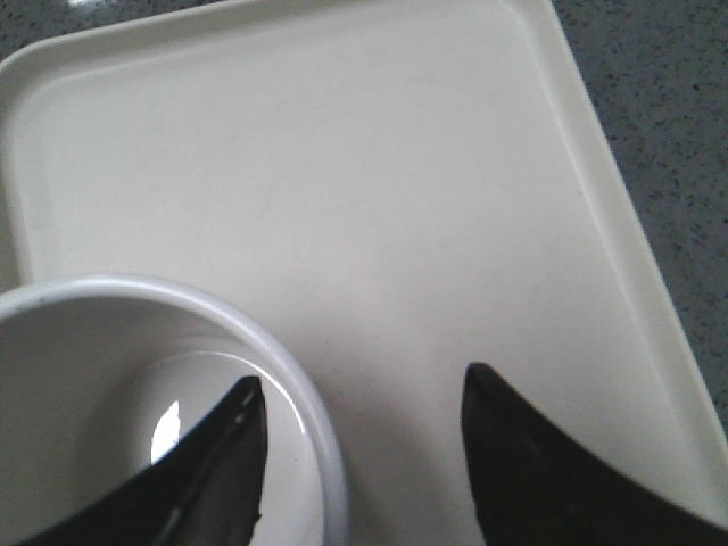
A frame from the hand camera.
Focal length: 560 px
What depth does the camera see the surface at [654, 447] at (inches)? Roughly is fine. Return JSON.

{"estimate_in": 8}

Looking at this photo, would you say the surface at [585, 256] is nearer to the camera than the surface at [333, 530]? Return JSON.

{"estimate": false}

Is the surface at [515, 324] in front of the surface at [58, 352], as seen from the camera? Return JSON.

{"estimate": false}

